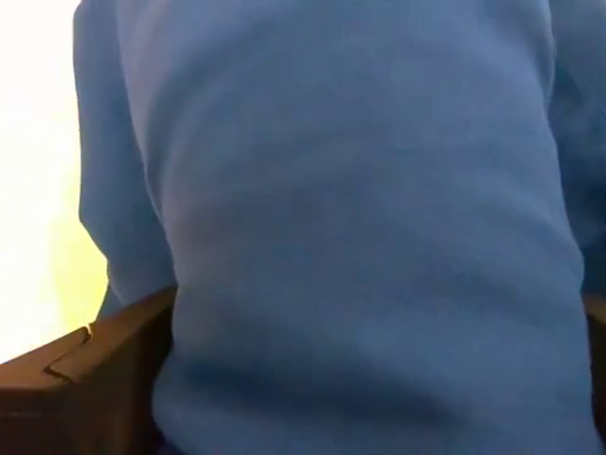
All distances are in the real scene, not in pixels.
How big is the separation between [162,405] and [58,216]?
0.346 ft

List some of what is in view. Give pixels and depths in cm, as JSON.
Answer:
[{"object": "cloth", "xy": [370, 378], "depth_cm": 5.9}]

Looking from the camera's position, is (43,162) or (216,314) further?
(43,162)

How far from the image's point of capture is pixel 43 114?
0.152 meters

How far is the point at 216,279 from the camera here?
7.2cm

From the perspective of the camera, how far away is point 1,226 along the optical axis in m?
0.152

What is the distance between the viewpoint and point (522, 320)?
0.060 meters

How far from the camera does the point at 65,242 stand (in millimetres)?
151

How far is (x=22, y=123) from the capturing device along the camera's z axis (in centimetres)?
15.3

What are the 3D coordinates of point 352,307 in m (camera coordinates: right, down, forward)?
(0.008, 0.012, 0.062)

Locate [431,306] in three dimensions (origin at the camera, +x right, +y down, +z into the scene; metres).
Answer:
(0.019, 0.012, 0.059)

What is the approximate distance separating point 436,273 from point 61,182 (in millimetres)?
142

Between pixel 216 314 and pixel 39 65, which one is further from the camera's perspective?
pixel 39 65

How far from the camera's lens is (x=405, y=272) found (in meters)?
0.061

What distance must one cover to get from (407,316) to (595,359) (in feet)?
0.141

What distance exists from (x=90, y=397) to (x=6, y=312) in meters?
0.115

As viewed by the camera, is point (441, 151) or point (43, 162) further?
point (43, 162)

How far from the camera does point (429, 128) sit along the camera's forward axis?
62mm
